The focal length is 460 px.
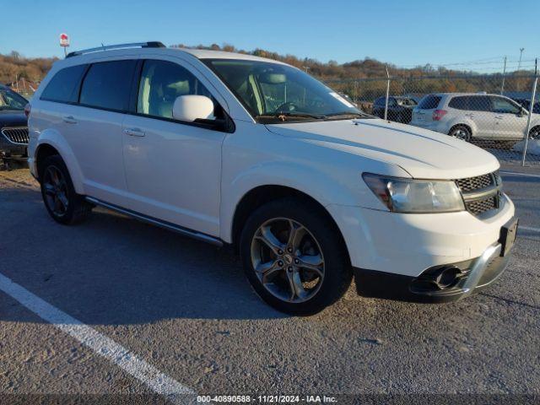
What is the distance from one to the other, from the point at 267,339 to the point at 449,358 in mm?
1118

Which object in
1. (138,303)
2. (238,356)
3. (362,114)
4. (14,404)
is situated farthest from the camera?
(362,114)

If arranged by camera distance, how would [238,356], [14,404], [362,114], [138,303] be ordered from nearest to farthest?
[14,404] → [238,356] → [138,303] → [362,114]

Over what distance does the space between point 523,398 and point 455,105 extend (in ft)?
40.7

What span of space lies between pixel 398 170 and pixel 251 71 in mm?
1831

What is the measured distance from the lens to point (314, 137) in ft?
10.1

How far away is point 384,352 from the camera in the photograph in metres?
2.84

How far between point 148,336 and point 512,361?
225cm

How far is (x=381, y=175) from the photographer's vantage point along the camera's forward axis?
2699 mm

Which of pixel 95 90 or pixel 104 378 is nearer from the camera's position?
pixel 104 378

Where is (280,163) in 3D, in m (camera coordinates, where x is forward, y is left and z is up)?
(3.06, -0.07, 0.26)

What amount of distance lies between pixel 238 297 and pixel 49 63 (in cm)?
5674

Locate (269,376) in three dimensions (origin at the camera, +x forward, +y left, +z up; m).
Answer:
(2.59, 0.00, -0.98)

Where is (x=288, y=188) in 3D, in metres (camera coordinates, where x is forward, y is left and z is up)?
(3.13, -0.12, 0.09)

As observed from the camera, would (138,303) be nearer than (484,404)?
No

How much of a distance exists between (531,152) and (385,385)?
11314 mm

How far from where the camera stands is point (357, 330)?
3.08 metres

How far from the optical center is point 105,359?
2.73 m

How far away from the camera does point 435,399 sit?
7.92 ft

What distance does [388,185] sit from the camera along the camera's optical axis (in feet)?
8.79

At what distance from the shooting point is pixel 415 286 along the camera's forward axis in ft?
8.99

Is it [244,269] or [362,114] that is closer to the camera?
[244,269]

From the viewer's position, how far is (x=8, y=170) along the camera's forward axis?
364 inches
